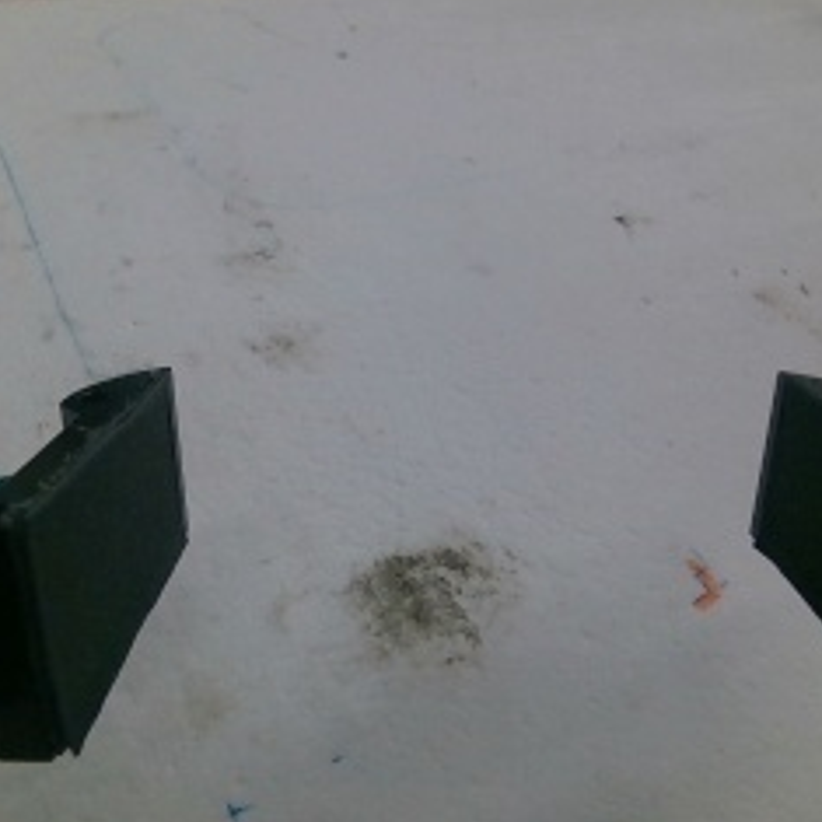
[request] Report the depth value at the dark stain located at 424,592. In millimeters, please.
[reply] around 141 mm
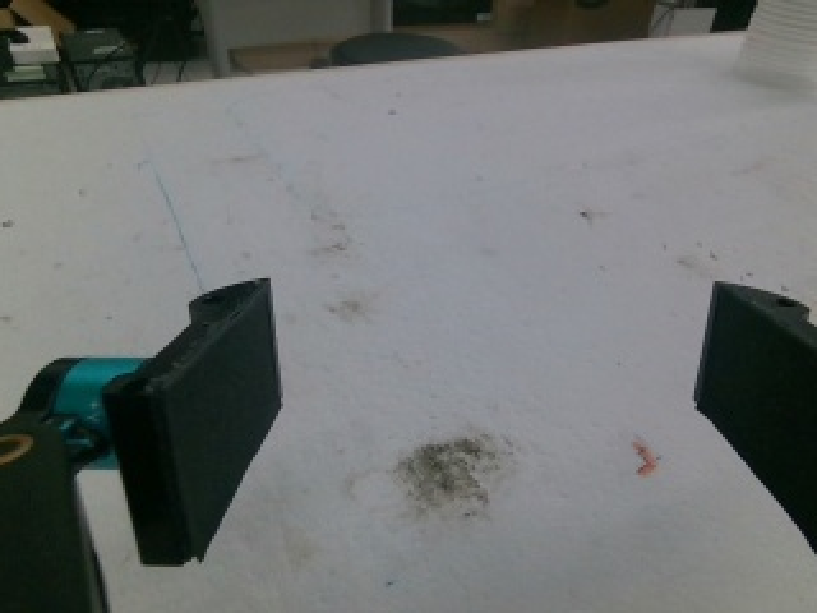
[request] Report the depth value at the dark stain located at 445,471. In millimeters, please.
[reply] around 150 mm
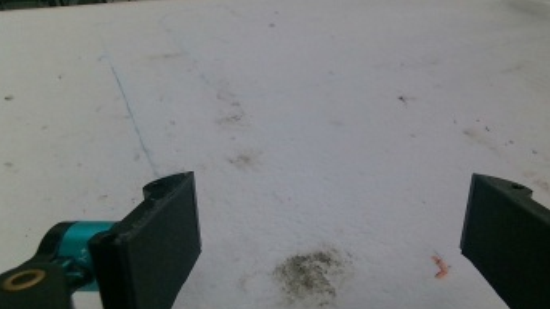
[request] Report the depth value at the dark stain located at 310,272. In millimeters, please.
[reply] around 141 mm
